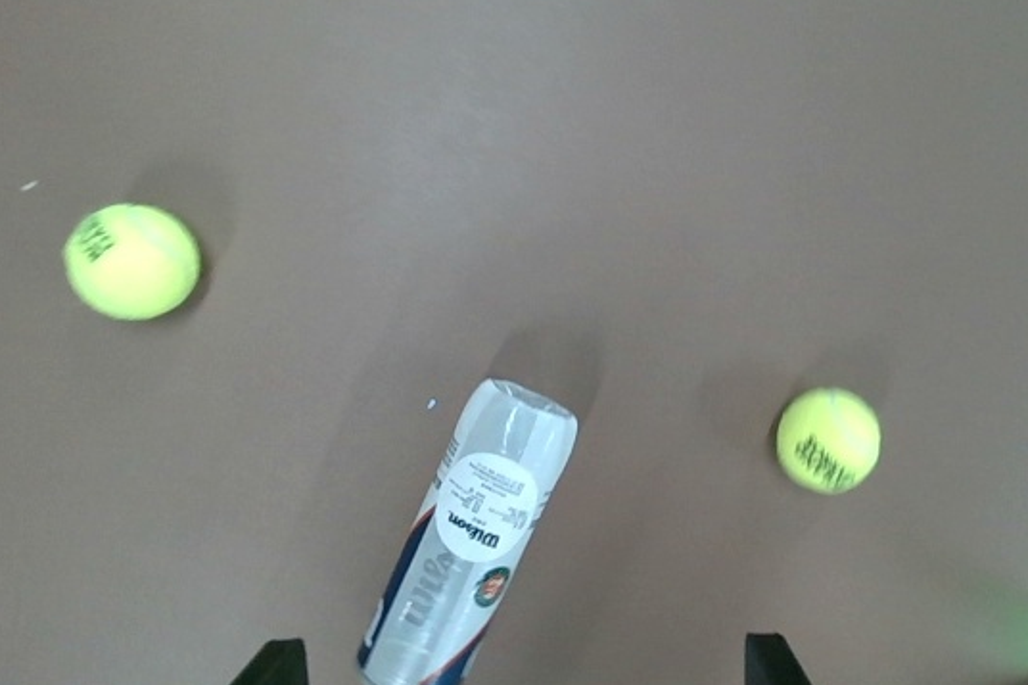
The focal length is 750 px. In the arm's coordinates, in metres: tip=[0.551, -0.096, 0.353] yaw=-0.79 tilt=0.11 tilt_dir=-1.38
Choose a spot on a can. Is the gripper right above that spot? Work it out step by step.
Can: pixel (514, 436)
Going straight down, the gripper lands at: (509, 382)
Gap right in the picture ≈ 0.002 m
Gap up in the picture ≈ -0.028 m
Picture right, in the arm's axes = (cos(yaw), sin(yaw)) = (cos(-0.79), sin(-0.79)) = (0.704, -0.710)
Picture up, in the arm's axes = (-sin(yaw), cos(yaw)) = (0.710, 0.704)
Move = gap right * picture right + gap up * picture up = 0.002 * (0.704, -0.710) + (-0.028) * (0.710, 0.704) = (-0.018, -0.021) m
Target = tip + move = (0.551, -0.096) + (-0.018, -0.021) = (0.533, -0.117) m
Length of the move = sqrt((-0.018)^2 + (-0.021)^2) = 0.028 m
Lined up (within 0.02 m)? 0.028 >= 0.02, so no
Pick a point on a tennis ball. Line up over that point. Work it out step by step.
Tennis ball: pixel (131, 258)
Going straight down, the gripper lands at: (509, 382)
Gap right in the picture ≈ -0.214 m
Gap up in the picture ≈ 0.084 m
Picture right, in the arm's axes = (cos(yaw), sin(yaw)) = (cos(-0.79), sin(-0.79)) = (0.704, -0.710)
Picture up, in the arm's axes = (-sin(yaw), cos(yaw)) = (0.710, 0.704)
Move = gap right * picture right + gap up * picture up = -0.214 * (0.704, -0.710) + 0.084 * (0.710, 0.704) = (-0.091, 0.211) m
Target = tip + move = (0.551, -0.096) + (-0.091, 0.211) = (0.460, 0.115) m
Length of the move = sqrt((-0.091)^2 + 0.211^2) = 0.230 m
Lined up before moving (within 0.02 m)? 0.230 >= 0.02, so no
